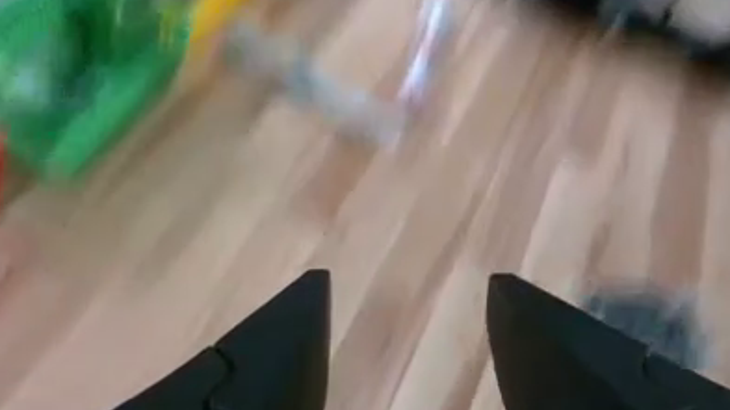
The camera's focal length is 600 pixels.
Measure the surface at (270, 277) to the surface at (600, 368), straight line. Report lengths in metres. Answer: about 0.326 metres
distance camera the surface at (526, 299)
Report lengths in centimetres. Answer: about 9.2 centimetres
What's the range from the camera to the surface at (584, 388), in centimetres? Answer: about 7.1 centimetres
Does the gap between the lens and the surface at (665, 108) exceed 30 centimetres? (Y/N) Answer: Y
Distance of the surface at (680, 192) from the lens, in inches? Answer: about 20.1 inches
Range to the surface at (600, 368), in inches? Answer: about 2.8 inches
